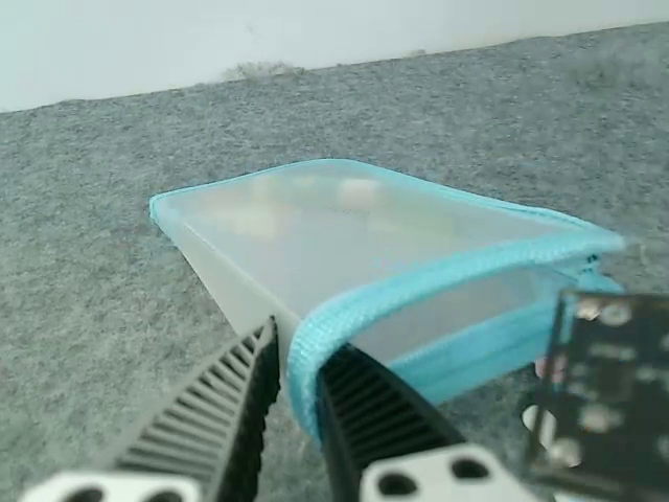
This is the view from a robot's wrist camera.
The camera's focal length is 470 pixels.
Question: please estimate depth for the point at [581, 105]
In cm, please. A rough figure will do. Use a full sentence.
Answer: The point at [581, 105] appears at a camera distance of 38 centimetres.

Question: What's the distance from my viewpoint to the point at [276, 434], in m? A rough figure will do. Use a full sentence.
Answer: The camera sees the point at [276, 434] at a depth of 0.20 metres.

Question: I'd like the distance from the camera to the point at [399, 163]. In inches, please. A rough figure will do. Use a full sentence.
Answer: The range from the camera to the point at [399, 163] is 13 inches.

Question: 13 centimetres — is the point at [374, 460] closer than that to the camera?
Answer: yes

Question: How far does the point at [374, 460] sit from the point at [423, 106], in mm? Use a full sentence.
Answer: The 3D distance between the point at [423, 106] and the point at [374, 460] comes to 345 millimetres.

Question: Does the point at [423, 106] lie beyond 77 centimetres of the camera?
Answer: no

